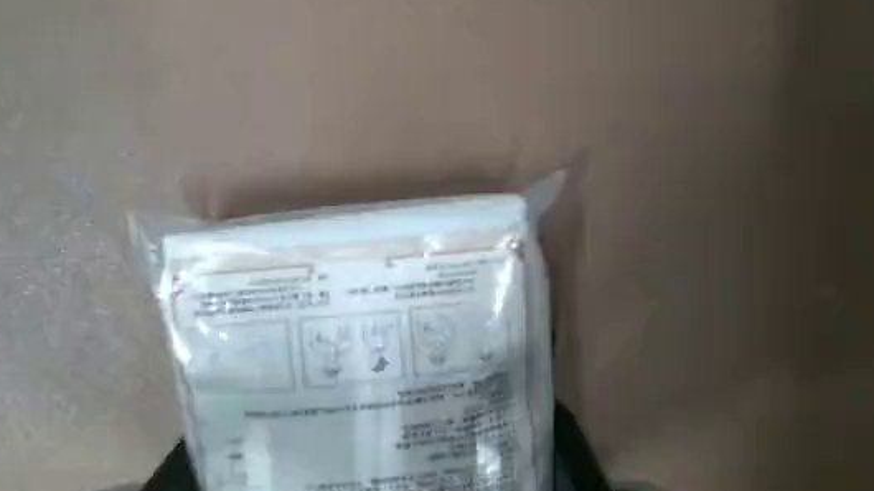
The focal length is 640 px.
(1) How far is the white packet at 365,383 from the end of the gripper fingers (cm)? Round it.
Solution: roughly 5 centimetres
